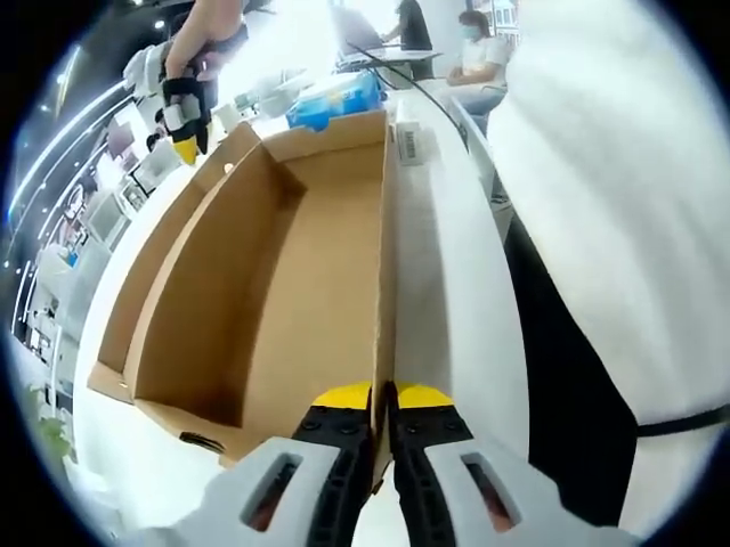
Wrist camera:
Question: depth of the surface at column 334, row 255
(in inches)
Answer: 9in

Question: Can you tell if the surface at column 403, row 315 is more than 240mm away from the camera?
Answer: no

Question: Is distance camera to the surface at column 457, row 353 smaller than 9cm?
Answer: no

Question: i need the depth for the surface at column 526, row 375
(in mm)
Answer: 139mm

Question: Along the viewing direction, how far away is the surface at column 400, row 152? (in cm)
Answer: 28cm

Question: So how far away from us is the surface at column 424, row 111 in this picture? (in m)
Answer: 0.41m

